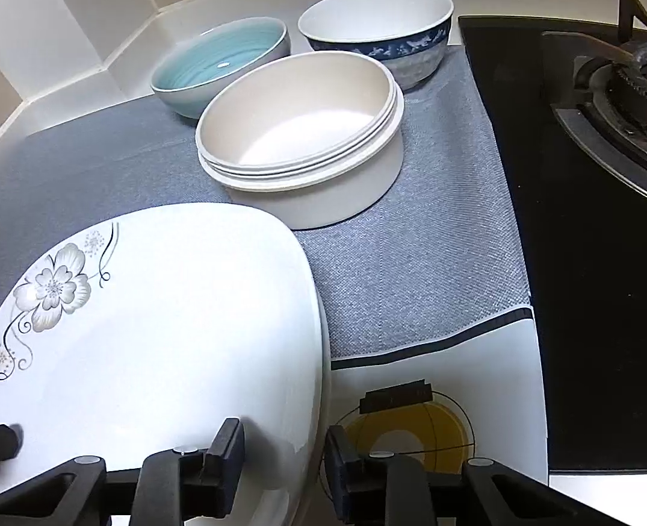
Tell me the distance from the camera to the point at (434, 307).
around 197 mm
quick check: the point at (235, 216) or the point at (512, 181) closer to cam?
the point at (235, 216)
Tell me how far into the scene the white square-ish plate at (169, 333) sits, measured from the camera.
around 190 mm
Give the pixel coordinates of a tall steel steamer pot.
I can't see the tall steel steamer pot here.
